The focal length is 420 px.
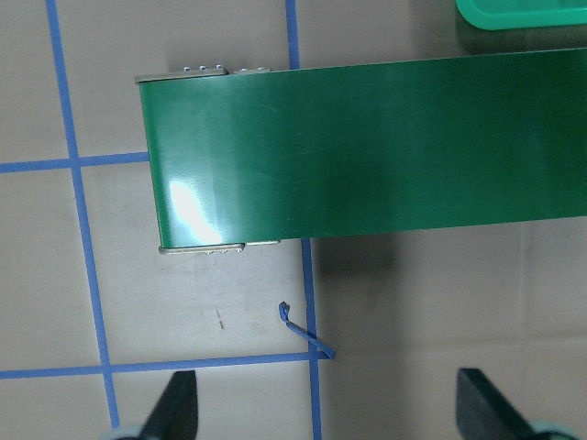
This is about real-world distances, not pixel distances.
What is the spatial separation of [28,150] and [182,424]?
0.434 meters

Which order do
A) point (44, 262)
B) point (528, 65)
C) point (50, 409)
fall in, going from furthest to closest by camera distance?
point (50, 409)
point (44, 262)
point (528, 65)

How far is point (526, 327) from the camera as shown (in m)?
0.485

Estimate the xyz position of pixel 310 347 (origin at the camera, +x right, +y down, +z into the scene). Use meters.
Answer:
(0.015, 0.148, 0.489)

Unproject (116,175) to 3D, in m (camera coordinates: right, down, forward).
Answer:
(-0.195, -0.047, 0.456)

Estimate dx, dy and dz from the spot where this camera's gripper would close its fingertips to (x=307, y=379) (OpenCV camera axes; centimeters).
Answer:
(0.0, 13.0, 33.6)

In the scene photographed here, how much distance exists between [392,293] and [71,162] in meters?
0.379

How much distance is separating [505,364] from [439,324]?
0.307 feet

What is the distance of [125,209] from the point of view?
462 millimetres

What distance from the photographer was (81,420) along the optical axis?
506 millimetres

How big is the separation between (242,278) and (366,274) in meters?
0.139

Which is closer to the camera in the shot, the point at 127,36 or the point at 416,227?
the point at 416,227

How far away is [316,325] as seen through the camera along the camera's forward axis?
0.485 m

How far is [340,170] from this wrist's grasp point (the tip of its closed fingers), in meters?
0.247

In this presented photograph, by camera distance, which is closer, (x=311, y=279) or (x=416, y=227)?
(x=416, y=227)

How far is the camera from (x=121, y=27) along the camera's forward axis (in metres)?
0.431

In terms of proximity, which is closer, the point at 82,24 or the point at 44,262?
the point at 82,24

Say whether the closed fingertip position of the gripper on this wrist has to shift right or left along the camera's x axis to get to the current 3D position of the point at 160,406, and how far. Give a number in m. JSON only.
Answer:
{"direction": "left", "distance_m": 0.050}

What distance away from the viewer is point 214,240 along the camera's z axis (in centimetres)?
39.3

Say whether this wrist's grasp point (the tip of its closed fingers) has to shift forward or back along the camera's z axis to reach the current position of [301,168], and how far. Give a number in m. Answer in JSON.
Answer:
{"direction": "forward", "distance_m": 0.222}

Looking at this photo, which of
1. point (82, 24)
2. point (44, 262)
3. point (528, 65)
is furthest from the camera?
point (44, 262)

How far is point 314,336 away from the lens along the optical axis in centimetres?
48.7

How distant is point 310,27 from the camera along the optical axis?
16.99 inches

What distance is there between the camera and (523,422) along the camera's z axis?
0.368 ft

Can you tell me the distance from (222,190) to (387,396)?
31.5 centimetres

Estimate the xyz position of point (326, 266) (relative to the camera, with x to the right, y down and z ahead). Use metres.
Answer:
(0.032, 0.052, 0.473)

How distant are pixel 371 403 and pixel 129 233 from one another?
0.341 metres
